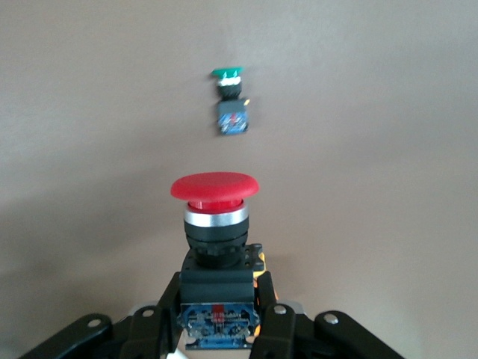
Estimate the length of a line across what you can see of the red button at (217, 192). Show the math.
Actual span ~ 4.0 cm
Opposite edges: (171, 192), (257, 192)
Span in the image = 257 - 171 = 86 px
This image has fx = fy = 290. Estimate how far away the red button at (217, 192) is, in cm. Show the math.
Depth = focal length * actual span / span in the image = 290 * 4.0 / 86 = 13.5 cm
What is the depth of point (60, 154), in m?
0.374
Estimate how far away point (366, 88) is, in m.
0.390
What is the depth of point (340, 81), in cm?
38.4
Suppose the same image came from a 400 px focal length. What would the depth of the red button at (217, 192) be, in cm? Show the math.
Depth = focal length * actual span / span in the image = 400 * 4.0 / 86 = 18.6 cm
